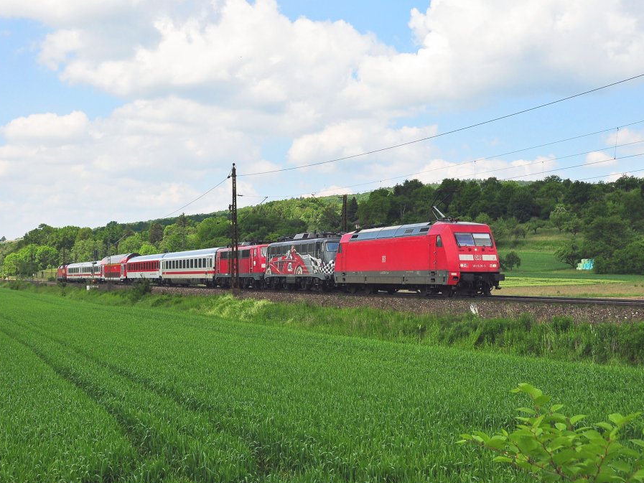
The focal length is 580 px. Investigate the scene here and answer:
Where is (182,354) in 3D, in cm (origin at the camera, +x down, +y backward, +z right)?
(324, -1652, -400)

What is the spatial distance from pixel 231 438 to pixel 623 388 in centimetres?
778

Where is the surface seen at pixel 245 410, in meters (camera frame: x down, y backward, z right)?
(2.71, -9.27, -1.24)

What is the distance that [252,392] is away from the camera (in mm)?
10711

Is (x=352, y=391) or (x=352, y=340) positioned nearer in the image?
(x=352, y=391)

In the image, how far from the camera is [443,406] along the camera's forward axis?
30.9ft

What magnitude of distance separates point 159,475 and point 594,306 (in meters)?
15.2

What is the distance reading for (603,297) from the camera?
37.0 metres

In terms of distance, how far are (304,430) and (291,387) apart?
10.7 ft

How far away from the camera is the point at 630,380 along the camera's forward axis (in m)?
12.1

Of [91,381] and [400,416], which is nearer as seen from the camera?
[400,416]

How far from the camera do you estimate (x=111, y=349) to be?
57.7 ft

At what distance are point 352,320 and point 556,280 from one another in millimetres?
47311

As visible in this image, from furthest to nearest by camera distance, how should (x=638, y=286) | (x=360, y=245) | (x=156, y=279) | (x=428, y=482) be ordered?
(x=156, y=279)
(x=638, y=286)
(x=360, y=245)
(x=428, y=482)

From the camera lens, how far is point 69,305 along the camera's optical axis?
149ft

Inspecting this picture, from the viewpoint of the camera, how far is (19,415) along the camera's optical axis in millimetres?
9247

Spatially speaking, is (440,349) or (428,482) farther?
(440,349)

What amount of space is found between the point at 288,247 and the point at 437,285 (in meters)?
15.7

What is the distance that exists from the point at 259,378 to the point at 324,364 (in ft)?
8.37

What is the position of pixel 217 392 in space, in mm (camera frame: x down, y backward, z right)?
(2845, -10870, -1964)

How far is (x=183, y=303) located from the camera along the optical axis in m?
39.7

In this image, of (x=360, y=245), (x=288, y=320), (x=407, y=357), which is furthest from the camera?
(x=360, y=245)

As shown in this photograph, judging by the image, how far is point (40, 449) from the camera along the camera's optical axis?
7.37 metres
